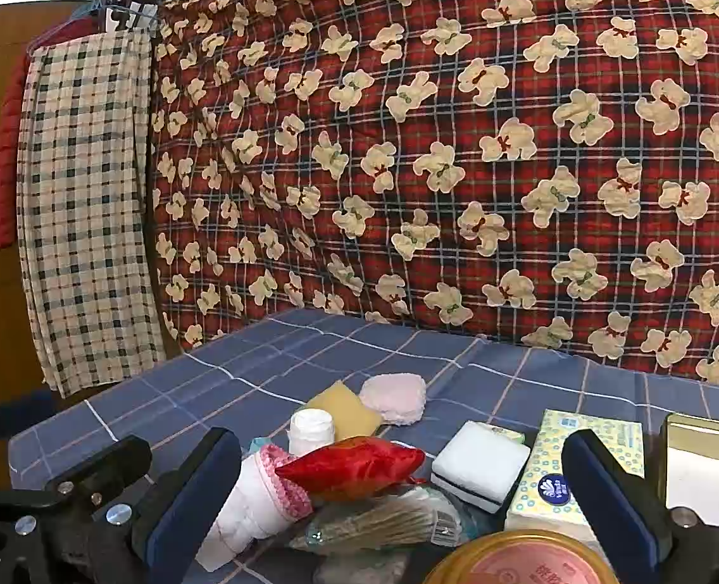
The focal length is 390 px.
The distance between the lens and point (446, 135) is 0.492 metres.
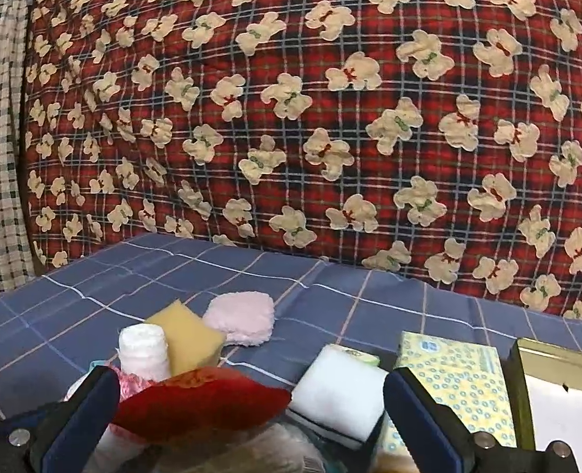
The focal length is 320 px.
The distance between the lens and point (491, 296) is 0.437 metres.
